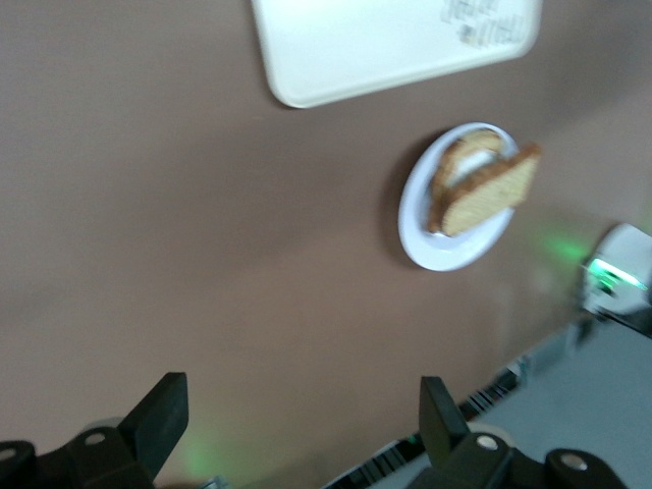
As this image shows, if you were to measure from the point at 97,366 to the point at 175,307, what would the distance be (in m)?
0.109

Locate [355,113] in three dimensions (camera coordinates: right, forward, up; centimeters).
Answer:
(3.1, 47.2, 16.2)

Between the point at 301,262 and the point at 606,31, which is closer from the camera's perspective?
the point at 301,262

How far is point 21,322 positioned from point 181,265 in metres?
0.163

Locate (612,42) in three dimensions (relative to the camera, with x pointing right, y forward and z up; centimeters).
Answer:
(45.5, 62.9, 33.1)

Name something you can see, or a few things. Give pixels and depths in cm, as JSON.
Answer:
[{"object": "slice", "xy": [492, 192], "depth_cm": 52.0}, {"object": "plate", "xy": [420, 225], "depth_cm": 57.0}]

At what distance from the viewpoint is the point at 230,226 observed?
0.458m

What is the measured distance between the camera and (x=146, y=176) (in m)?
0.395

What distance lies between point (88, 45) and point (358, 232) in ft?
1.180

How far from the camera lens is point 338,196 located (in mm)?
509

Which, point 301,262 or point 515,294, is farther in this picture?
point 515,294

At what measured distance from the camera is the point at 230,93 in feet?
1.310

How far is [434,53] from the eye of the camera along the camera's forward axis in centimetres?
48.6

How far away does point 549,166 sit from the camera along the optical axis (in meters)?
0.681

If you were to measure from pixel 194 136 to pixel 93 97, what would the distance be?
0.092 m

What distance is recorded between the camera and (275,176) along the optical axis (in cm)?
45.9

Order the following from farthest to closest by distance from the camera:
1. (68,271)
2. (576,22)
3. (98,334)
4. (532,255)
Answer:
(532,255) > (576,22) > (98,334) > (68,271)

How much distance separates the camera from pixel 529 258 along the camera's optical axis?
2.514 feet
